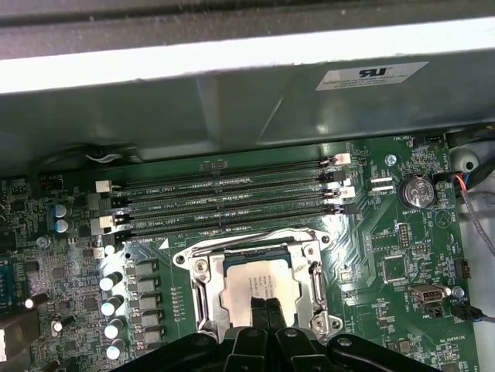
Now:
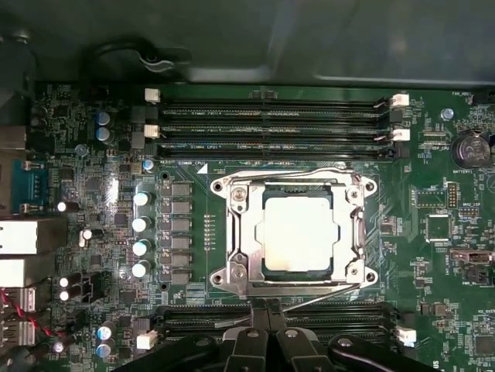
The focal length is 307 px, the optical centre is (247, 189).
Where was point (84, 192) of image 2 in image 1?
[51, 282]
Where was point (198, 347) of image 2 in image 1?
on the gripper
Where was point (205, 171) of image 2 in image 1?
[166, 246]
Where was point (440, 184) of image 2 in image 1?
[392, 227]
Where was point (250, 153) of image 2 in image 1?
[207, 224]
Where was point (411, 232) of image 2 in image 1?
[369, 276]
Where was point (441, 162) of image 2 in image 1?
[390, 206]
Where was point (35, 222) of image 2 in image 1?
[2, 331]
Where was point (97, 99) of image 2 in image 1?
[53, 189]
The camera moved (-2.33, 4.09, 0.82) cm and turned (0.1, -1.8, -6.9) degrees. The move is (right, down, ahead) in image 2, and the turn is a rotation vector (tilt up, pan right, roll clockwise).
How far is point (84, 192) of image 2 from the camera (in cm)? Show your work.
Same point in image 1: (51, 282)
Lens distortion: small
Without the rotation = (51, 282) rotated by (-0.1, 1.8, 6.9) degrees = (55, 258)
Parallax in y = 258 - 192 = 66 px
Pixels from centre = 258 - 189 = 69 px
Depth = (focal length * move down - pixels from centre * move ahead) / parallax = (307 * 4.09 - 69 * 0.82) / 66 = (1255.63 - 56.58) / 66 = 1199.05 / 66 = 18.2 cm
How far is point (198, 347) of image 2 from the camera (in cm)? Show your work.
Same point in image 1: it moves with the camera, so can't triangulate
Depth by eye: about 9.9 cm
